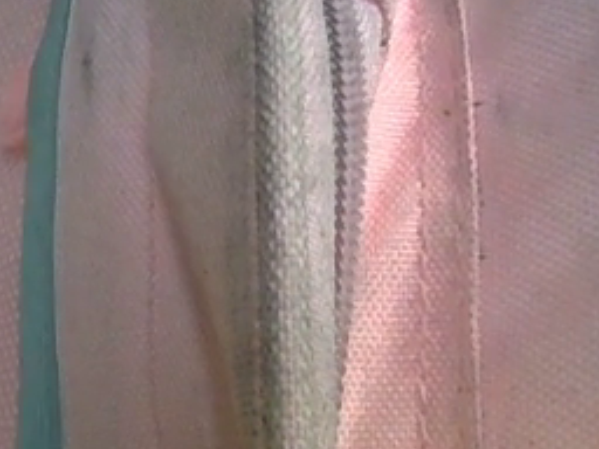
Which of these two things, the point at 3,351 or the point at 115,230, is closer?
the point at 115,230

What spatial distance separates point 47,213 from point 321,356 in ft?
0.217

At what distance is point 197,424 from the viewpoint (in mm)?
107

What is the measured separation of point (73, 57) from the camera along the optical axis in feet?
0.429

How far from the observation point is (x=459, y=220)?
114mm

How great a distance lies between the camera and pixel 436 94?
0.121m

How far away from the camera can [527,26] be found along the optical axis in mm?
119

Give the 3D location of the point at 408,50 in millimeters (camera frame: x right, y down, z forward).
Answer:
(14, -23, 123)

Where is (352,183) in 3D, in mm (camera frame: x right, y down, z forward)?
(5, -4, 94)

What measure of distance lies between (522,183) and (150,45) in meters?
0.050

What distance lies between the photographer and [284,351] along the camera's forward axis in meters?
0.082

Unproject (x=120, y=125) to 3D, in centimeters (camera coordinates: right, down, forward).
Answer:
(-2.4, -1.3, 12.2)

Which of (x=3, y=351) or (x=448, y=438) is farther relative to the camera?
(x=3, y=351)

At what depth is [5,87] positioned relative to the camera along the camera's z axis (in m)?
0.156

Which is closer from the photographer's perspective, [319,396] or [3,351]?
[319,396]

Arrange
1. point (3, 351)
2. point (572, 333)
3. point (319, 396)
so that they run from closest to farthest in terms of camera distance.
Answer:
point (319, 396)
point (572, 333)
point (3, 351)

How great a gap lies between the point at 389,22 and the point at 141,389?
0.058 m

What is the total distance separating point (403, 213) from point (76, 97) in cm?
4.9

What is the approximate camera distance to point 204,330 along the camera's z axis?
0.351 ft

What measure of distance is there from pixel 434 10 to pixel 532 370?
0.164ft

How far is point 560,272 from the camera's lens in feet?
0.353

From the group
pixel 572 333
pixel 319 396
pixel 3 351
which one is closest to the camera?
pixel 319 396
